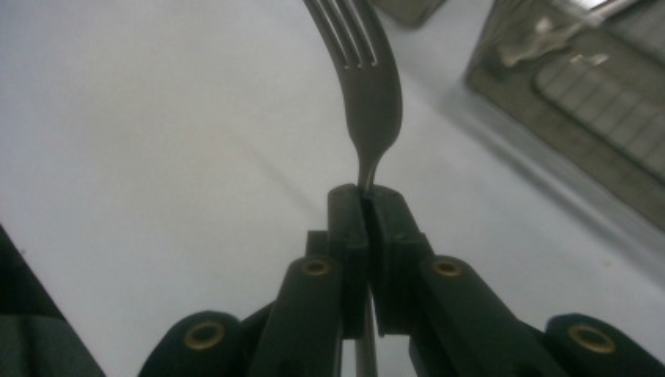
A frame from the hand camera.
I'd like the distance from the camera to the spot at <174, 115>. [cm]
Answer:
It's roughly 21.7 centimeters from the lens.
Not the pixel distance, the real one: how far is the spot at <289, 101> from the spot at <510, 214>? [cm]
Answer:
Somewhere around 14.2 centimeters.
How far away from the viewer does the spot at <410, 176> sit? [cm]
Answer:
Somewhere near 19.1 centimeters.
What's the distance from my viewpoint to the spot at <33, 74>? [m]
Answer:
Its depth is about 0.237 meters.
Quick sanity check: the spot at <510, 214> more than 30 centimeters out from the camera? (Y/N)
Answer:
N.
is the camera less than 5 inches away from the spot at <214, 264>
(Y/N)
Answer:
N.
